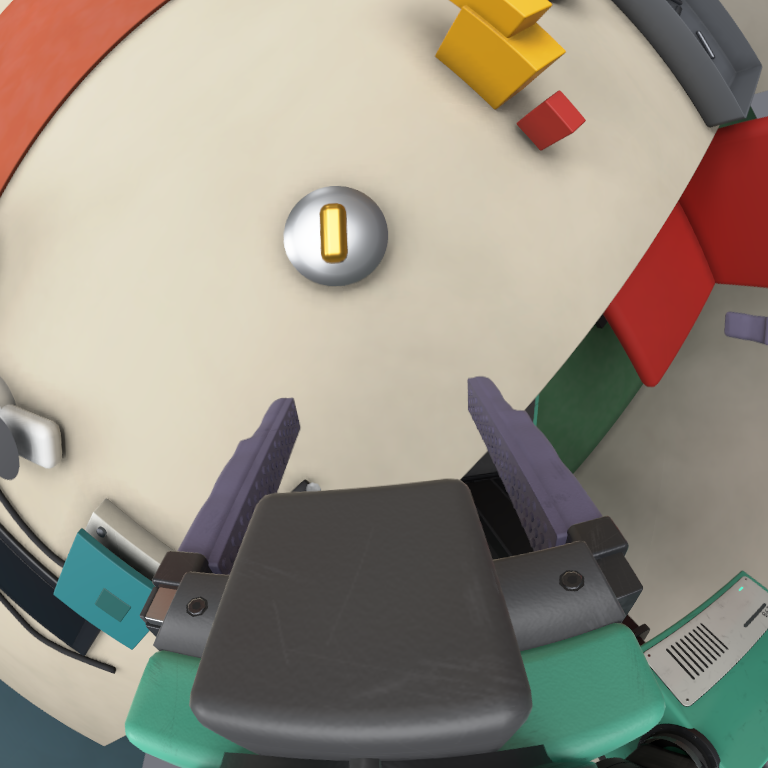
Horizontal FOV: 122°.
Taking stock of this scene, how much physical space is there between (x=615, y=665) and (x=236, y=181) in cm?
37.2

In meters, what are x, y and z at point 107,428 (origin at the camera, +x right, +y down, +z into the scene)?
(-0.295, 0.048, 0.305)

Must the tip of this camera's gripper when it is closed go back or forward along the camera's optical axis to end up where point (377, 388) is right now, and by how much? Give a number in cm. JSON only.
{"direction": "forward", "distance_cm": 17.6}

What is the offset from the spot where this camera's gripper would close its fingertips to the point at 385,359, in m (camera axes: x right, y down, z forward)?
(0.002, -0.032, 0.170)

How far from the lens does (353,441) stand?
0.35 meters

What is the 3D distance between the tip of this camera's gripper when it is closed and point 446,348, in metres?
0.19

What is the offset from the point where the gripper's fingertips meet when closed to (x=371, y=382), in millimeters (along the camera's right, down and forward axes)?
(-11, -11, 173)

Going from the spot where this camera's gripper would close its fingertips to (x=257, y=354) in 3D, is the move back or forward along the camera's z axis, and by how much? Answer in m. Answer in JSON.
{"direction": "forward", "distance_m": 0.149}

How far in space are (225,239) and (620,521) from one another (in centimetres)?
137.3

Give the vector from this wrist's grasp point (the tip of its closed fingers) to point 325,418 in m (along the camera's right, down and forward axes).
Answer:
(-0.055, 0.024, 0.174)

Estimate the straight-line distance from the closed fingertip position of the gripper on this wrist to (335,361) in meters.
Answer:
0.17

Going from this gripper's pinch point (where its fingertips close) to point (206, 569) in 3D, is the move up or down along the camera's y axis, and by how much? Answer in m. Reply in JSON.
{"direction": "down", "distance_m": 0.036}

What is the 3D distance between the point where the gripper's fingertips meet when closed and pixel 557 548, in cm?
11.8

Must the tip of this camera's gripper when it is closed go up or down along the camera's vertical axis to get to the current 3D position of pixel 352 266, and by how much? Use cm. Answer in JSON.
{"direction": "up", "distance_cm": 10.8}

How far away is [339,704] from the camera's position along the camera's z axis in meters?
0.02

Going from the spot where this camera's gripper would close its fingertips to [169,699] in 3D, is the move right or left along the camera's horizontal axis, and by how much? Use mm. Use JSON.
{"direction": "left", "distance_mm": 32}

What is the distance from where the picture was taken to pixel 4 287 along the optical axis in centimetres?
24.1

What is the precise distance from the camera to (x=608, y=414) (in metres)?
1.32

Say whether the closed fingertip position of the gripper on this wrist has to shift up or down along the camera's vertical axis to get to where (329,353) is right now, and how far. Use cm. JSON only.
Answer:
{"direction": "up", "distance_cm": 3.7}

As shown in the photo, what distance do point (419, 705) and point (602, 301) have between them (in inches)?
17.53
